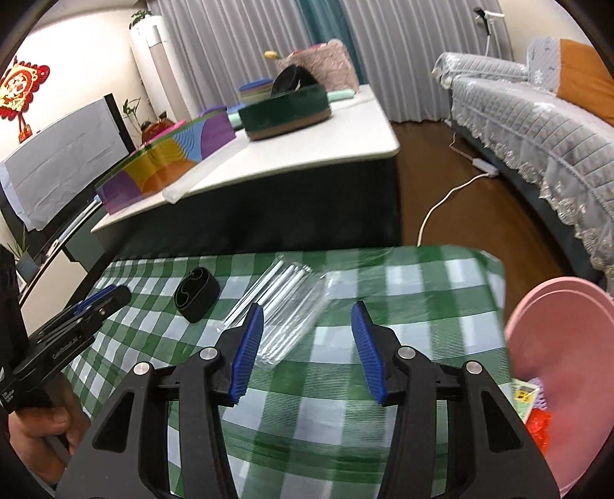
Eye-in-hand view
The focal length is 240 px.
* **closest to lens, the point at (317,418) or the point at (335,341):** The point at (317,418).
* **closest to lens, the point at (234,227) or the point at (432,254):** The point at (432,254).
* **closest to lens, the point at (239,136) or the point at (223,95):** The point at (239,136).
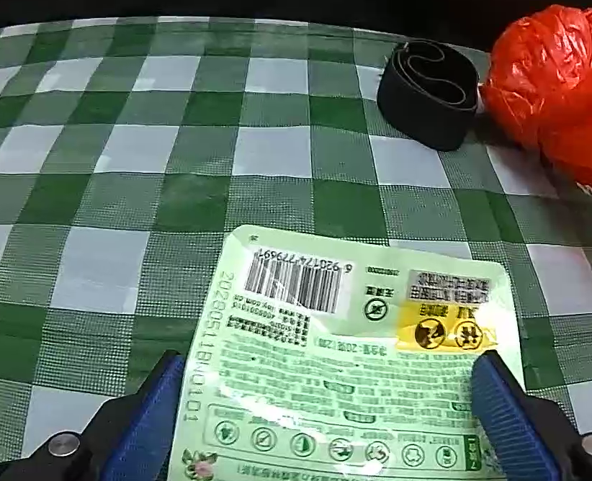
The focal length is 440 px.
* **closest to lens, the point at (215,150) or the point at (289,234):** The point at (289,234).
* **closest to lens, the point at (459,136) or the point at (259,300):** The point at (259,300).
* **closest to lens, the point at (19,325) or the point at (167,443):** The point at (167,443).
